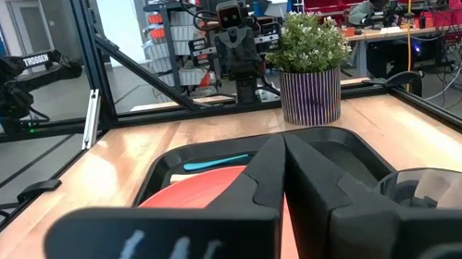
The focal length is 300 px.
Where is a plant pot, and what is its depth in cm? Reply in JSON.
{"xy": [311, 89], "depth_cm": 58.4}
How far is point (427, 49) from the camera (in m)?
3.291
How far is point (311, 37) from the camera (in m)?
0.557
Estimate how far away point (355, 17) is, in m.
2.685
